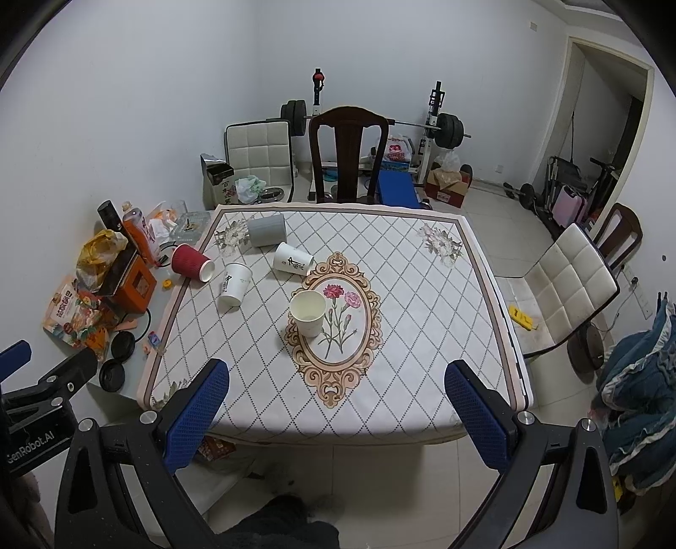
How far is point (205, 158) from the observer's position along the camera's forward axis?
1.090 m

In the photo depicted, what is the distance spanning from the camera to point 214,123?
3.649 ft

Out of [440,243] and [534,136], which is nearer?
[440,243]

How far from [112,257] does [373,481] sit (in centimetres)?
125.4

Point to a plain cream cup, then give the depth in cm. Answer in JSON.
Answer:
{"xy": [309, 313], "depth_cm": 50.2}

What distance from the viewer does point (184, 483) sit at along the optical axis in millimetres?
450

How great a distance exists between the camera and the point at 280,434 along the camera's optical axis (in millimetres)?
434

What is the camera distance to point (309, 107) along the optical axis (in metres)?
1.882

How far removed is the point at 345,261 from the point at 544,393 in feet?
4.483

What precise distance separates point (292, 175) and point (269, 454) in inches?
58.91

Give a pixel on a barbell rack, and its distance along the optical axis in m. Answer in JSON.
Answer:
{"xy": [434, 127], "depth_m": 1.756}

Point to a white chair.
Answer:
(562, 292)

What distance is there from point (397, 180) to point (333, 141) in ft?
2.583

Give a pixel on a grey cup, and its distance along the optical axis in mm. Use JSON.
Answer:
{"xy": [267, 229], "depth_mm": 672}

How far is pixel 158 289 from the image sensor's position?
0.626 m

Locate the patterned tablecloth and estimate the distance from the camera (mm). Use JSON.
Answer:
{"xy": [423, 359], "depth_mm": 524}

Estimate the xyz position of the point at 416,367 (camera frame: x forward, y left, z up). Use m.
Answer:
(0.514, -0.170, -0.170)

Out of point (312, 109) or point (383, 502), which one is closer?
point (383, 502)

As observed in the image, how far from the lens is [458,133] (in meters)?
1.671

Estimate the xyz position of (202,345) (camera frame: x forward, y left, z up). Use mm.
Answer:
(528, 304, -133)

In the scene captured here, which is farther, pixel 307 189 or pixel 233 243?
pixel 307 189

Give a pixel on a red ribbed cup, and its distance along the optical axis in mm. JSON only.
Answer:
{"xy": [192, 262], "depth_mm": 598}

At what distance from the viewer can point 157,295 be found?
61.2 centimetres
